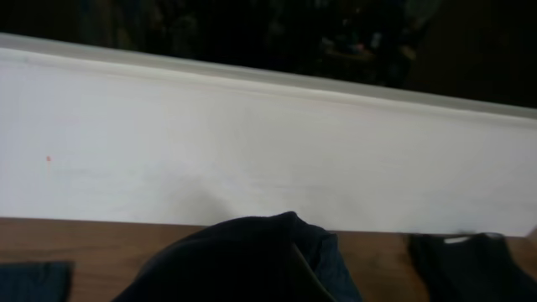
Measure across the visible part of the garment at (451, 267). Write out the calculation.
Physical span ≈ 22.6 cm
Edge pixels: (415, 267), (518, 267)
Apparent span = 518 − 415 = 103 px
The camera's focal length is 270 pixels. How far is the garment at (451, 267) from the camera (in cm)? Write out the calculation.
Depth = focal length × physical span ÷ apparent span = 270 × 22.6 ÷ 103 = 59.2 cm
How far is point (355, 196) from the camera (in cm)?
64.4
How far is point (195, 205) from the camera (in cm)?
61.2
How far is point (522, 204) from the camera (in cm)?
72.4
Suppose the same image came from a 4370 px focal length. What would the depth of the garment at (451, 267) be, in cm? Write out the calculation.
Depth = focal length × physical span ÷ apparent span = 4370 × 22.6 ÷ 103 = 958.9 cm
